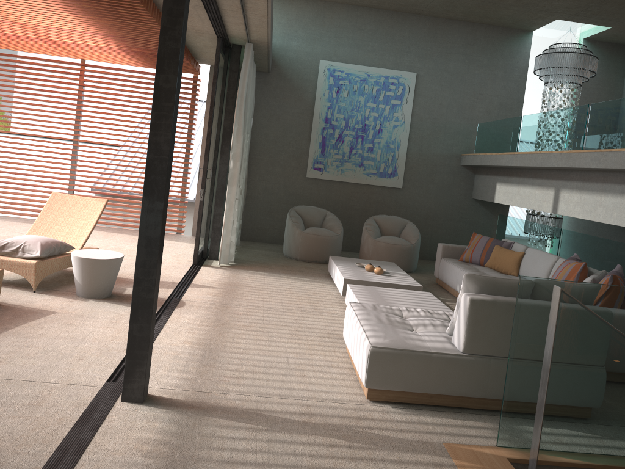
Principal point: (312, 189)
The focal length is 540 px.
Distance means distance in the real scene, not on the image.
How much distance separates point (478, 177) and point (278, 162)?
3542 millimetres

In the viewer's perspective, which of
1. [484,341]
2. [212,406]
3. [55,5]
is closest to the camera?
[212,406]

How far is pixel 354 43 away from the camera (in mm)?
9425

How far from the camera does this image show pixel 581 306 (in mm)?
2855

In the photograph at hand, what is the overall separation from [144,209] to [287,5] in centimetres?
713

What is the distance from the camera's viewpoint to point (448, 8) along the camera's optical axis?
897 cm

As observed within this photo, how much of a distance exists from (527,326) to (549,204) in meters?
4.53

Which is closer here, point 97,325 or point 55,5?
point 97,325

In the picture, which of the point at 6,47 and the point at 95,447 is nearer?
the point at 95,447

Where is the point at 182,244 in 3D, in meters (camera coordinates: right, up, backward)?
(-2.04, -0.87, -8.45)

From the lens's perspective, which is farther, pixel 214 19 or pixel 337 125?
pixel 337 125

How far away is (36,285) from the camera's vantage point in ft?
16.4

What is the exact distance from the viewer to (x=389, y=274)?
654 centimetres

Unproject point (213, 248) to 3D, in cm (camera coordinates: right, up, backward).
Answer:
(-136, -82, -740)

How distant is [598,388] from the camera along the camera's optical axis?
3.07 meters

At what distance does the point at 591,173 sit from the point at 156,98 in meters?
5.24

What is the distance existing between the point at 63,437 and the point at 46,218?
3783 millimetres

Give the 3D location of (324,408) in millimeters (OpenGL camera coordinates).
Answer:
(72, -1326, -3258)

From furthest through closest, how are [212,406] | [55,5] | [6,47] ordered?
[6,47], [55,5], [212,406]

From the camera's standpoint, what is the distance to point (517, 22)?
30.4 feet

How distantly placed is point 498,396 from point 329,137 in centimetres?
647

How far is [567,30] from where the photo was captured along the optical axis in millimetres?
9777

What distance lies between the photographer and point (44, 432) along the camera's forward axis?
268 centimetres
